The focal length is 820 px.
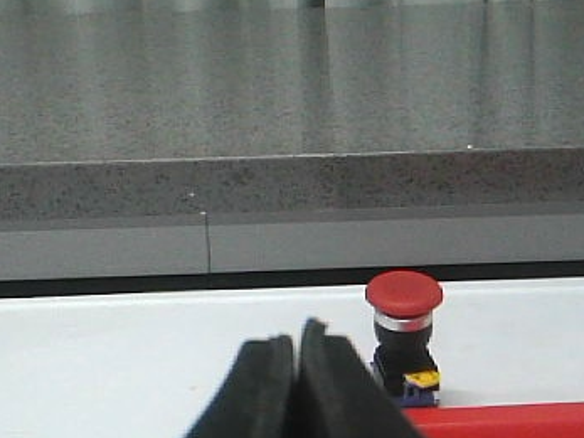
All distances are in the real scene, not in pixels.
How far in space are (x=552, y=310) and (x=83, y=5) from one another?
820 mm

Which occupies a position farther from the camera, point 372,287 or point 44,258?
point 44,258

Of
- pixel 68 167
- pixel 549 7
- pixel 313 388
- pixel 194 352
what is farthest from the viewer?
pixel 549 7

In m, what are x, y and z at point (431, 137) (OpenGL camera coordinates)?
(0.097, 0.056, -0.569)

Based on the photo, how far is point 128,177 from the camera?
546 millimetres

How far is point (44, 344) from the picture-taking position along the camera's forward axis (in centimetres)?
52.2

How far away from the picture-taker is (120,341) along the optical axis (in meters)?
0.523

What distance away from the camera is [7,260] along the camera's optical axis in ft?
1.892

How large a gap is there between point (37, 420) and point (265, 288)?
0.186m

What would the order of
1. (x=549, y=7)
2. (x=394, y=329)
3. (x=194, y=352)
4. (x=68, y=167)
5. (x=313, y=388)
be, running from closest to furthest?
(x=313, y=388)
(x=394, y=329)
(x=194, y=352)
(x=68, y=167)
(x=549, y=7)

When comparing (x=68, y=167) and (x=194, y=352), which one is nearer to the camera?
(x=194, y=352)

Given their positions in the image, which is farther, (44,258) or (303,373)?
(44,258)

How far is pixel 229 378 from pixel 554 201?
0.487 m

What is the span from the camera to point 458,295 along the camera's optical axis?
0.564 meters

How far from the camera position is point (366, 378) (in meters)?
0.103

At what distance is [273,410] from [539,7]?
1.061m

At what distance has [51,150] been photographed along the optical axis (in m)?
0.566

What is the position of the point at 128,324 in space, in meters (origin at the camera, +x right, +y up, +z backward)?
(-0.107, -0.069, -0.542)

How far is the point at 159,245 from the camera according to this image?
576 mm

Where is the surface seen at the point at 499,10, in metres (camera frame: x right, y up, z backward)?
(0.263, 0.264, -1.046)

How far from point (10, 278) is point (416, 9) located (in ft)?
2.260

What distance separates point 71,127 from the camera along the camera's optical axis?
0.623 metres

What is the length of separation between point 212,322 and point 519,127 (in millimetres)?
256
